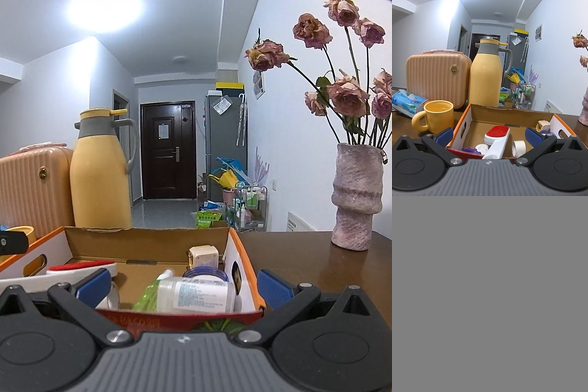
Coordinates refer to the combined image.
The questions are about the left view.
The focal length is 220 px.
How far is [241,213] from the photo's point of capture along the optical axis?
1.992m

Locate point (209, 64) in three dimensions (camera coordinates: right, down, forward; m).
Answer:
(0.267, -2.450, 3.649)

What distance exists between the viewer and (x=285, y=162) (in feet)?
4.997

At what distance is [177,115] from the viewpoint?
450.4cm

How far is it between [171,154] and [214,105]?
6.461 ft

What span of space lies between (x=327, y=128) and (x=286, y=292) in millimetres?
1076

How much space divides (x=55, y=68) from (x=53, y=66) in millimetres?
87

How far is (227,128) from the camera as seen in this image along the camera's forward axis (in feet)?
9.445

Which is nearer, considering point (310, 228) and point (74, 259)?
point (74, 259)

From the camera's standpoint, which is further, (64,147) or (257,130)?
(257,130)

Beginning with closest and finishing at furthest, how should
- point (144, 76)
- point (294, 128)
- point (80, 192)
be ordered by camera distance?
1. point (80, 192)
2. point (294, 128)
3. point (144, 76)

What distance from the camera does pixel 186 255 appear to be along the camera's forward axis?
387mm

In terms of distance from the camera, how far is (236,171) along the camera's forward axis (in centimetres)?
232.6

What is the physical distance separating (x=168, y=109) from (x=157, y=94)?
1.485 ft

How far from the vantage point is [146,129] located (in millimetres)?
4574

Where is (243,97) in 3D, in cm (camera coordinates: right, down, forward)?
(64.8, -135.0, 279.4)

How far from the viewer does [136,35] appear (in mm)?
2488
